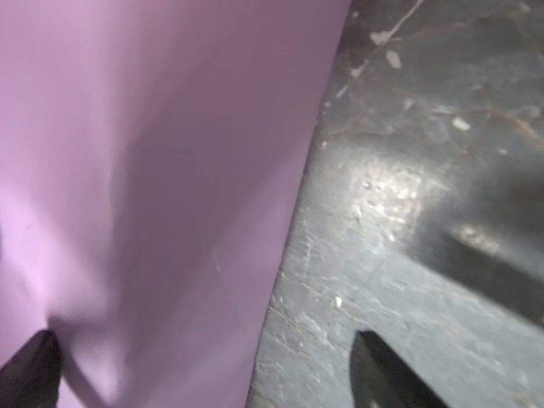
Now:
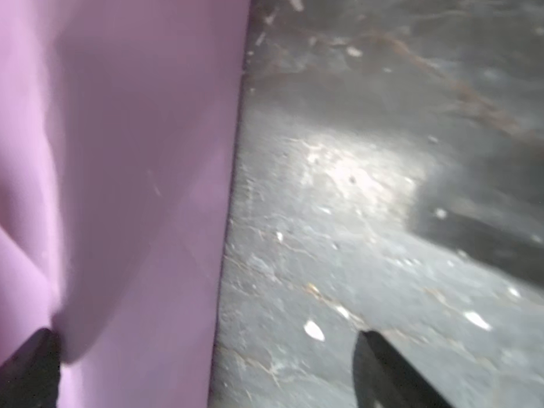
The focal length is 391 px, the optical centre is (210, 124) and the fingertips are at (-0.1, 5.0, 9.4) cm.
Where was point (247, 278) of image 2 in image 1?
[294, 335]
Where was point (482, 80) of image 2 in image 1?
out of view
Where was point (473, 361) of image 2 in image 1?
out of view
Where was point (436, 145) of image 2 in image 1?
out of view
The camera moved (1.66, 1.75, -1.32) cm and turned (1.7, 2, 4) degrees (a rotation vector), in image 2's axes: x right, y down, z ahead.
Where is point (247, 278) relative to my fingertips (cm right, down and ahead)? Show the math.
Same point in image 1: (294, 335)
Lens distortion: small
Corrected for the turn = (294, 335) rotated by (-1.7, -2, -4) degrees = (296, 343)
Parallax in y = 343 − 278 = 65 px
Pixels from centre = 343 − 124 = 219 px
Depth = (focal length × move down − pixels from centre × move ahead) / parallax = (391 × 1.75 − 219 × (-1.32)) / 65 = (684.25 − (-289.08)) / 65 = 973.33 / 65 = 15.0 cm
Right of the camera ≈ 1.4 cm
Down from the camera ≈ 5.6 cm
From the fingertips = (right, down, depth) − fingertips = (1.4, 5.6, 15.0) − (-0.1, 5.0, 9.4) = (1.5, 0.6, 5.6) cm
Would the fingertips close on that exact spot? no
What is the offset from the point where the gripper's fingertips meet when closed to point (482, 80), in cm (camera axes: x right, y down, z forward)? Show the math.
Same point in image 1: out of view, so can't triangulate
Estimated depth ≈ 9.3 cm
Right of the camera = (x − centre x) × depth / focal length = (482 − 210) × 9.3 / 391 = 6.5 cm
Down from the camera = (y − centre y) × depth / focal length = (80 − 124) × 9.3 / 391 = -1.0 cm
From the fingertips = (right, down, depth) − fingertips = (6.5, -1.0, 9.3) − (-0.1, 5.0, 9.4) = (6.6, -6.0, -0.1) cm
Would the fingertips close on that exact spot? no
